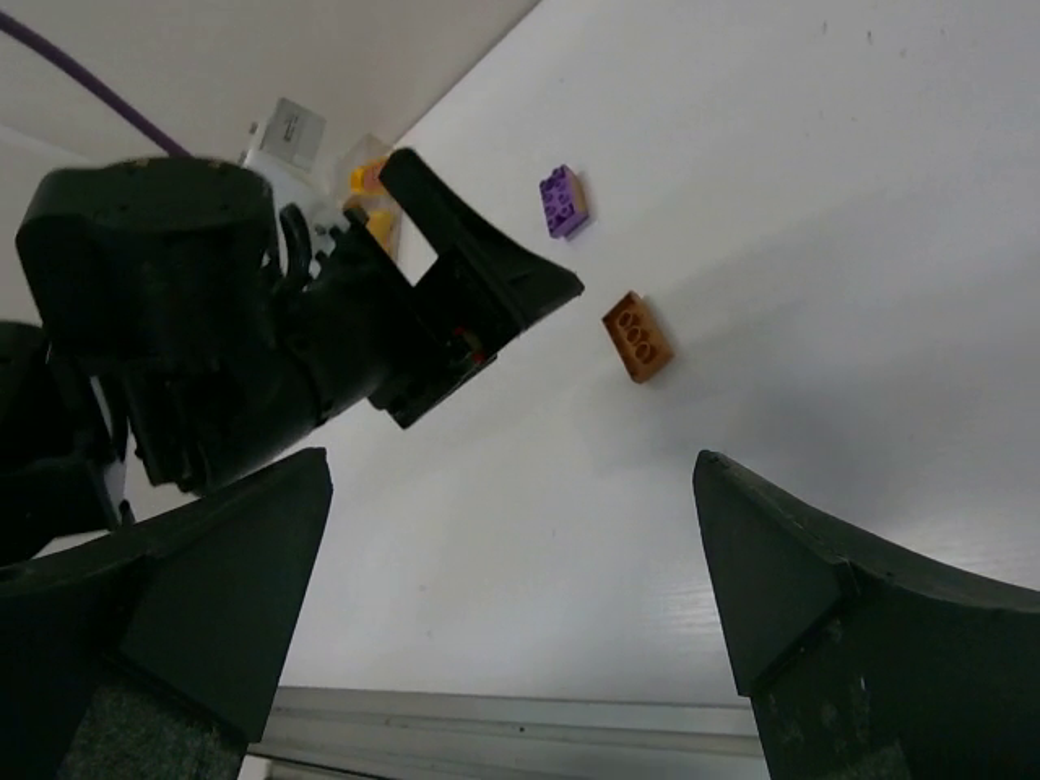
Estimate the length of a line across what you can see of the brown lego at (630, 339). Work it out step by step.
Actual span ≈ 3.3 cm
Edges: (616, 348), (656, 326)
Span in the image = √((656 − 616)² + (348 − 326)²) = 46 px
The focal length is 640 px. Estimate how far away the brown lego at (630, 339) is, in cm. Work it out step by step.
Depth = focal length × actual span / span in the image = 640 × 3.3 / 46 = 45.9 cm
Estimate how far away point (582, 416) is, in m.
0.472
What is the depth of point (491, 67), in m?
0.742
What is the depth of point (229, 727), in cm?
10.2
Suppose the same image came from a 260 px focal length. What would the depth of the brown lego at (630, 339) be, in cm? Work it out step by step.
Depth = focal length × actual span / span in the image = 260 × 3.3 / 46 = 18.7 cm
